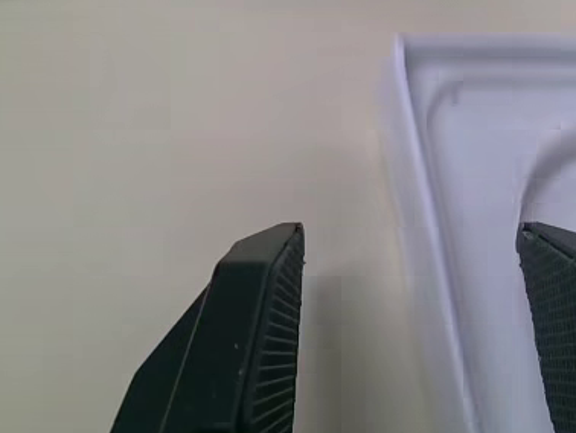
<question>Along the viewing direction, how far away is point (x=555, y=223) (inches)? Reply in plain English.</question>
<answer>Point (x=555, y=223) has a depth from the camera of 4.5 in.</answer>
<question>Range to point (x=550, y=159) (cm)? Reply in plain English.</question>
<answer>Along the camera's viewing axis, point (x=550, y=159) is 11.8 cm out.</answer>
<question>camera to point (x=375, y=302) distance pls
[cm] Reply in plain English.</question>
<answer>From the lens, point (x=375, y=302) is about 10.5 cm away.</answer>
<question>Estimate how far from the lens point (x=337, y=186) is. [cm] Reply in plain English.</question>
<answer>Point (x=337, y=186) appears at a camera distance of 11.3 cm.</answer>
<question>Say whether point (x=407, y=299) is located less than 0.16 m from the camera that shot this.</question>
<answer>Yep</answer>
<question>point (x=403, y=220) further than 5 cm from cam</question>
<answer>Yep</answer>
